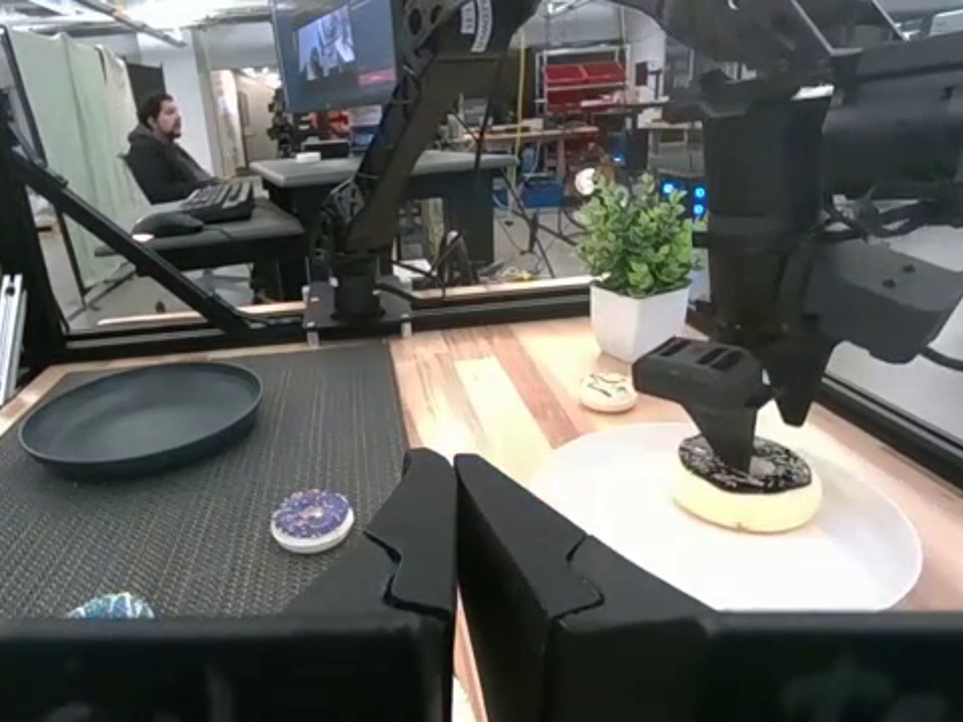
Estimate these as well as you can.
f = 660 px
**Question:** How far laterally do the gripper fingers have to travel to be aligned with the white plate seen at 839,564? No need to be exact. Answer in a sentence.
**Answer:** The off-center distance of the white plate seen at 839,564 from the gripper centerline is 22cm right.

**Question:** Determine if the end effector, advanced 40cm along its pointing direction, would still be short of the white plate seen at 839,564. (yes/no)
**Answer:** no

**Question:** To line the tool tip up with the white plate seen at 839,564, do you move up or down in the image? Answer in a sentence.
**Answer:** Pointing the TCP at the white plate seen at 839,564 means moving it in the image down.

